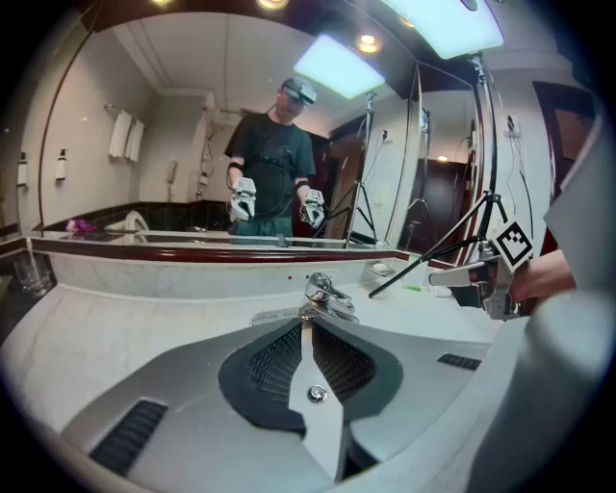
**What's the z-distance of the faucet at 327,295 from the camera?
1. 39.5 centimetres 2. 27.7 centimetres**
2.

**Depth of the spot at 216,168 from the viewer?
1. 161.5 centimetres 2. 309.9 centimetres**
1.

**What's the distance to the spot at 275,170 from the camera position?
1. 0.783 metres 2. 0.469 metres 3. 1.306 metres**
1.

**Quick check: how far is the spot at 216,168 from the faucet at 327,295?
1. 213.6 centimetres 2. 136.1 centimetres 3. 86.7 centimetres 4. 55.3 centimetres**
1.

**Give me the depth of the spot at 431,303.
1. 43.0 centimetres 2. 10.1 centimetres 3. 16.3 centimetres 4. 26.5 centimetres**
1.

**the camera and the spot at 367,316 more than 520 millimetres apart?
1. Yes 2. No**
2.

